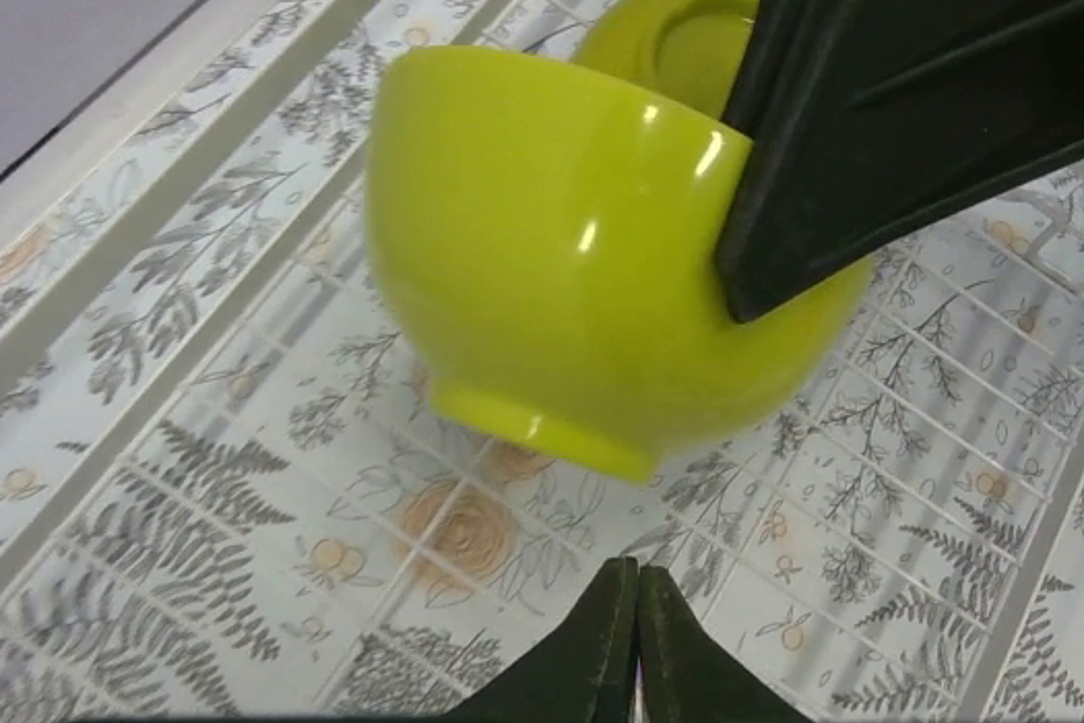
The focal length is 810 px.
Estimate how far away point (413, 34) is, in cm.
32.4
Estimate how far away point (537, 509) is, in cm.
29.1
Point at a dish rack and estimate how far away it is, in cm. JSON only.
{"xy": [304, 546], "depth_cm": 27.3}
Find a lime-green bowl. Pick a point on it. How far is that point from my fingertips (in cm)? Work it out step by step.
Where the fingertips would meet: at (637, 581), depth: about 14.9 cm
Lime-green bowl: at (548, 197), depth: about 13.0 cm
Ahead = object depth - fingertip depth = 13.0 - 14.9 = -1.9 cm
Right of the fingertips: about -1.4 cm
Down from the fingertips: about -6.4 cm
Straight-line distance = sqrt(ahead^2 + right^2 + down^2) = sqrt((-1.9)^2 + (-1.4)^2 + (-6.4)^2) = 6.8 cm
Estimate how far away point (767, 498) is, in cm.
31.0
